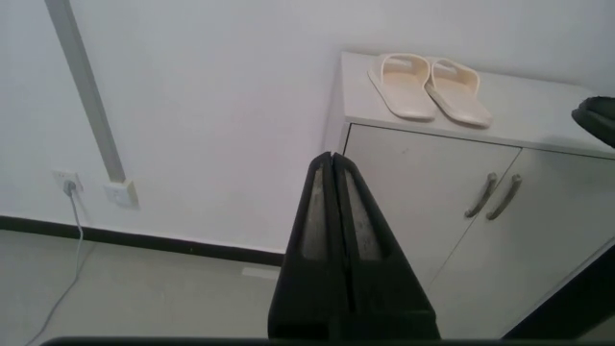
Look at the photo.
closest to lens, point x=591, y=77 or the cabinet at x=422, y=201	the cabinet at x=422, y=201
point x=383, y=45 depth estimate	55.6 centimeters
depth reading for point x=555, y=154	38.6 centimeters
